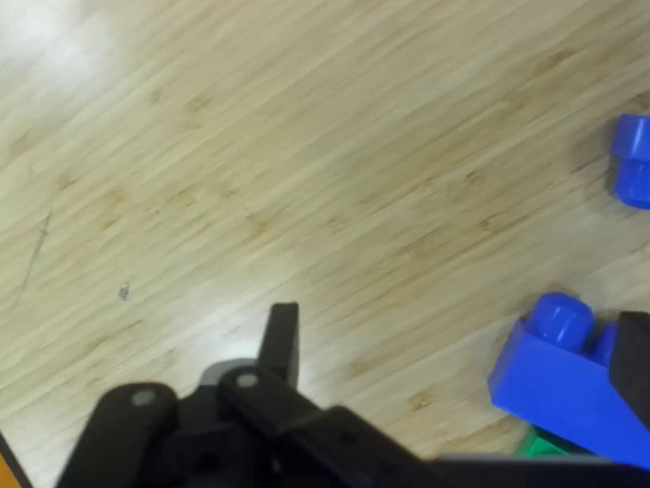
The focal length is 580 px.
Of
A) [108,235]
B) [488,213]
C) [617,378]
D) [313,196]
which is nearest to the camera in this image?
[617,378]

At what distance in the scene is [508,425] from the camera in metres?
0.289

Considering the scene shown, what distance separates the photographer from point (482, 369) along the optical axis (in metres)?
0.290

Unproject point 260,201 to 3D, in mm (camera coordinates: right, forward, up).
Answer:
(-34, 311, 22)

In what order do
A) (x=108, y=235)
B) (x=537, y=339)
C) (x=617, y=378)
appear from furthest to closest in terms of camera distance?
(x=108, y=235), (x=537, y=339), (x=617, y=378)

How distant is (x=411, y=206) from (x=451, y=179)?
0.94 inches

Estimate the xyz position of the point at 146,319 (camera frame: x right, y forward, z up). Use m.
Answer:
(-0.101, 0.334, -0.043)

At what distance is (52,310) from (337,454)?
31.1 cm

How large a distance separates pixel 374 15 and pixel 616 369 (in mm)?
208

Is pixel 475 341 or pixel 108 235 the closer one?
pixel 475 341

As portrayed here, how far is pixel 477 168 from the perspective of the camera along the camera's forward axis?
282 millimetres

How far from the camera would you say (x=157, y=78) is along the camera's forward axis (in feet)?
1.058

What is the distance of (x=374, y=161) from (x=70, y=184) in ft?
0.578

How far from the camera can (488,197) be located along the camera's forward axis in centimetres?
28.2

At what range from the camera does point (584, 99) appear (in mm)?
268

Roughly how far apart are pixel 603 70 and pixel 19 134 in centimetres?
31.6

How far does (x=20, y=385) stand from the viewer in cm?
36.3

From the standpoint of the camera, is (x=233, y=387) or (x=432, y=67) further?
(x=432, y=67)

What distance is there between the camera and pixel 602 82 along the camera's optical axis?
0.266m

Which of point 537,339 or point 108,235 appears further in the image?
point 108,235

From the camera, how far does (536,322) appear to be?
0.260 metres

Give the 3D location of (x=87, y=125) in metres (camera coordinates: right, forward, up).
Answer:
(-0.133, 0.335, 0.066)

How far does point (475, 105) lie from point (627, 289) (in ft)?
0.375
